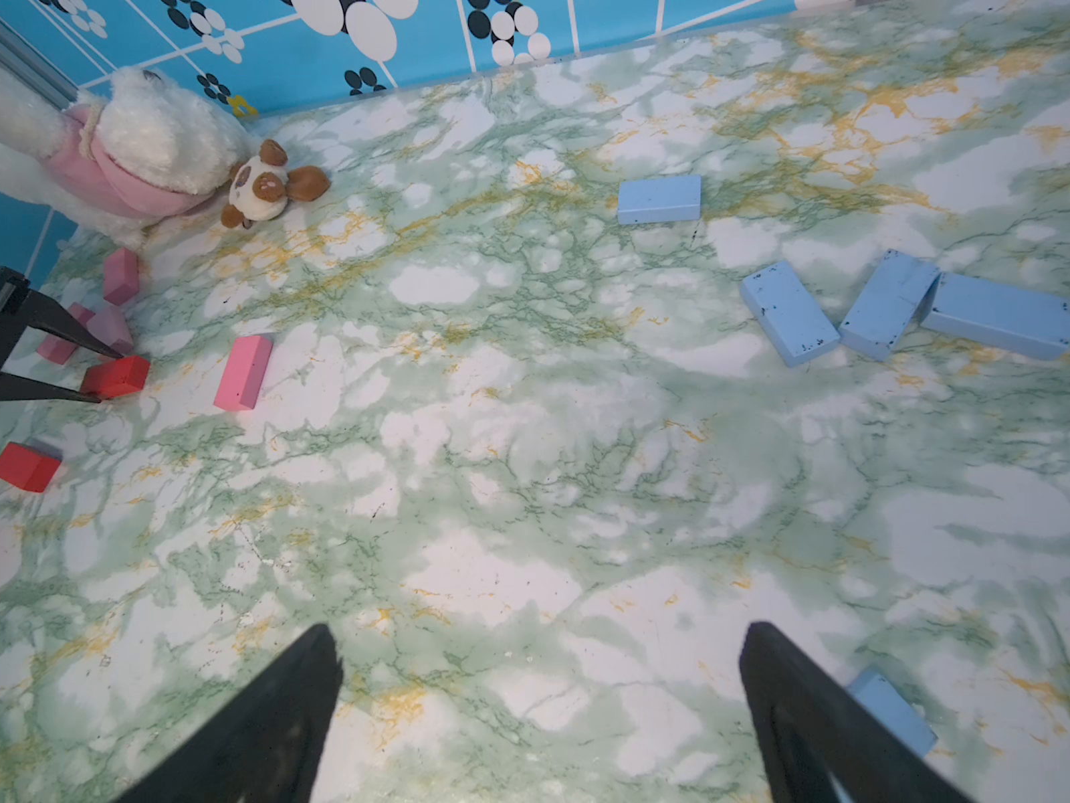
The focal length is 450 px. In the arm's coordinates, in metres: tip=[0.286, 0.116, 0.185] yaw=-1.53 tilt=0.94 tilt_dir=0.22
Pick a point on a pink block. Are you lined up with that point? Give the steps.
Pink block: pixel (247, 363)
Going straight down, the gripper lands at: (604, 637)
Gap right in the image ≈ -0.286 m
Gap up in the image ≈ 0.190 m
Image right, in the arm's axes = (cos(yaw), sin(yaw)) = (cos(-1.53), sin(-1.53)) = (0.041, -0.999)
Image up, in the arm's axes = (-sin(yaw), cos(yaw)) = (0.999, 0.041)
Move = gap right * image right + gap up * image up = -0.286 * (0.041, -0.999) + 0.190 * (0.999, 0.041) = (0.178, 0.294) m
Target = tip + move = (0.286, 0.116) + (0.178, 0.294) = (0.464, 0.410) m
Distance to move = sqrt(0.178^2 + 0.294^2) = 0.344 m
Lined up (within 0.02 m)? 0.344 >= 0.02, so no
